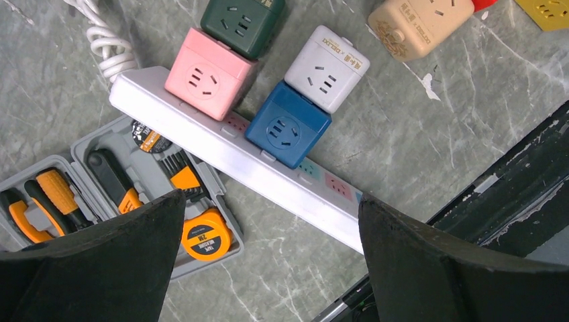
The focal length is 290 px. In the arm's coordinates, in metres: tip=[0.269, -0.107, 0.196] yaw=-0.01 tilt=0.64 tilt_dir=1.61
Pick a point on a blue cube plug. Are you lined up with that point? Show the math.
Blue cube plug: pixel (287, 127)
Where the gripper would land, going straight down: (281, 148)
Offset right in the image ≈ 0.005 m
Offset up in the image ≈ 0.020 m
Image right, in the arm's axes = (cos(yaw), sin(yaw)) = (cos(-0.01), sin(-0.01)) = (1.000, -0.010)
Image up, in the arm's axes = (-sin(yaw), cos(yaw)) = (0.010, 1.000)
Move = offset right × image right + offset up × image up = 0.005 × (1.000, -0.010) + 0.020 × (0.010, 1.000) = (0.005, 0.020) m
New position = tip + move = (0.269, -0.107) + (0.005, 0.020) = (0.274, -0.087) m
Length of the move = √(0.005² + 0.020²) = 0.021 m
Lined up (within 0.02 m)? 0.021 ≥ 0.02, so no
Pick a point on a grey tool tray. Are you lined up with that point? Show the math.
Grey tool tray: pixel (111, 137)
Where the gripper would land, going straight down: (281, 148)
Offset right in the image ≈ -0.199 m
Offset up in the image ≈ -0.003 m
Image right, in the arm's axes = (cos(yaw), sin(yaw)) = (cos(-0.01), sin(-0.01)) = (1.000, -0.010)
Image up, in the arm's axes = (-sin(yaw), cos(yaw)) = (0.010, 1.000)
Move = offset right × image right + offset up × image up = -0.199 × (1.000, -0.010) + (-0.003) × (0.010, 1.000) = (-0.199, -0.001) m
New position = tip + move = (0.269, -0.107) + (-0.199, -0.001) = (0.070, -0.108) m
Length of the move = √((-0.199)² + (-0.001)²) = 0.199 m
Lined up (within 0.02 m)? 0.199 ≥ 0.02, so no
